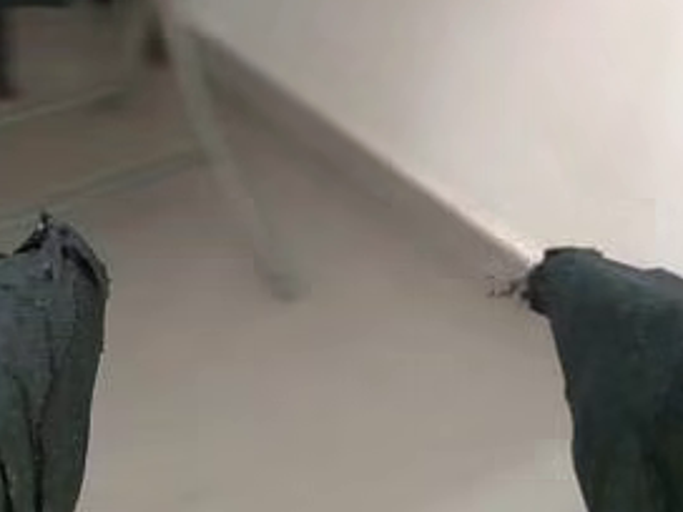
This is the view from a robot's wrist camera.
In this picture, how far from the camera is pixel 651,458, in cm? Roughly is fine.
8
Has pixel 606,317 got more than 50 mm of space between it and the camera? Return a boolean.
True
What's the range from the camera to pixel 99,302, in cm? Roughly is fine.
10
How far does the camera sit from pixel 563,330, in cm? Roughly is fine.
10
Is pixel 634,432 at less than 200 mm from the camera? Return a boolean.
True
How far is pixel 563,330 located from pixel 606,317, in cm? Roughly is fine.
1
